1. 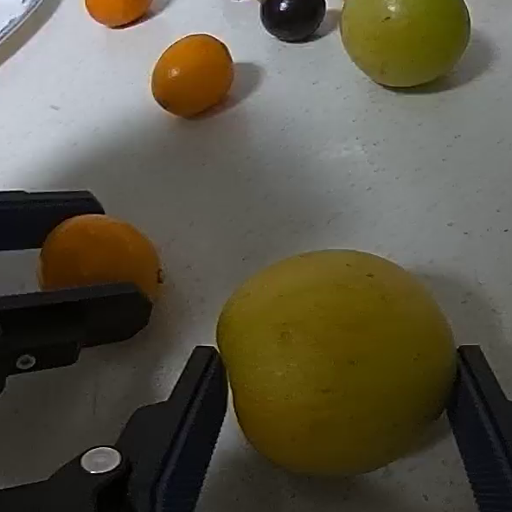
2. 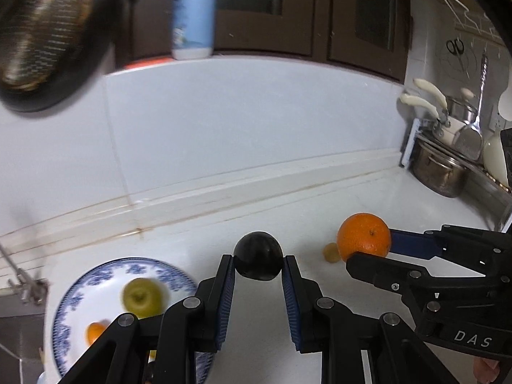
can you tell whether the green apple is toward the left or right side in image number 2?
Left
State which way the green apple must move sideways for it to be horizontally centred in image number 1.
Left
